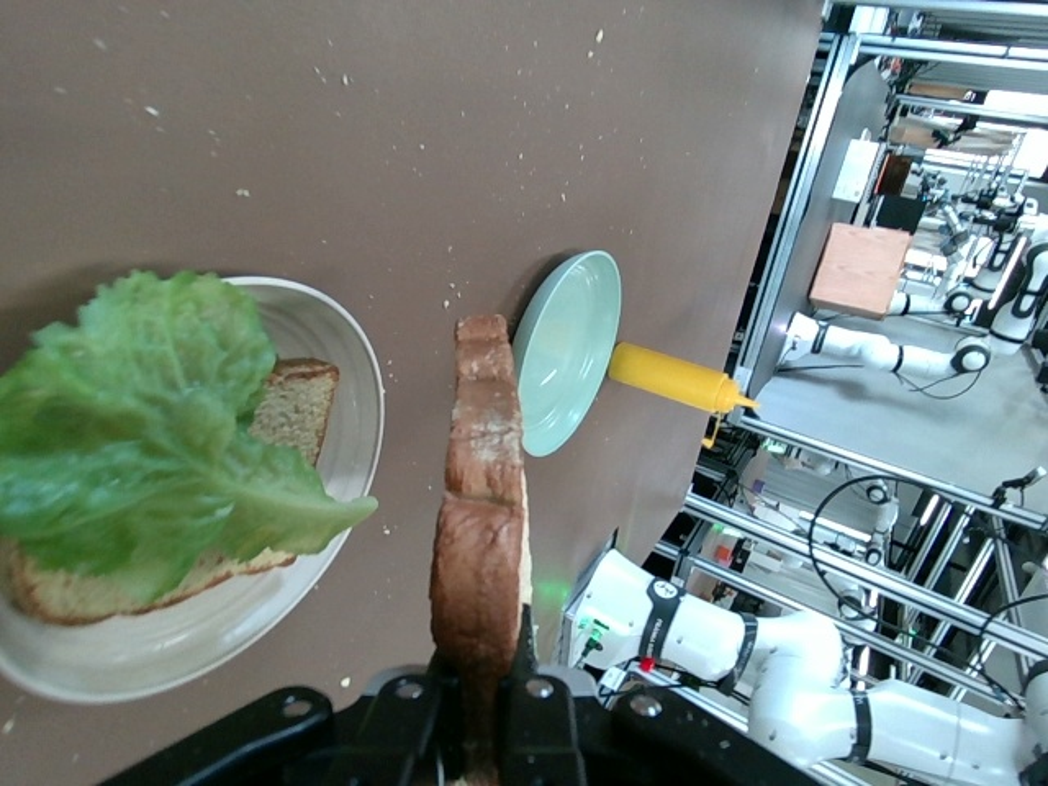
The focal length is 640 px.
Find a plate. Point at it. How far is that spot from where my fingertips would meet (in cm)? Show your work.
Where the fingertips would meet: pixel (489, 640), depth ≈ 16.4 cm
Plate: pixel (569, 323), depth ≈ 60.0 cm
Forward = object depth − fingertip depth = 60.0 − 16.4 = 43.6 cm
Right of the fingertips ≈ 4.8 cm
Down from the fingertips ≈ -13.5 cm
Total distance = √(forward² + right² + down²) = √(43.6² + 4.8² + (-13.5)²) = 45.9 cm
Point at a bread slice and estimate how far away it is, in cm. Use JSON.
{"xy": [292, 413], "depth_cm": 30.9}
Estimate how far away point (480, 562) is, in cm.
11.8
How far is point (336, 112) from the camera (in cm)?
30.2
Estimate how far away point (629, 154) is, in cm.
61.5
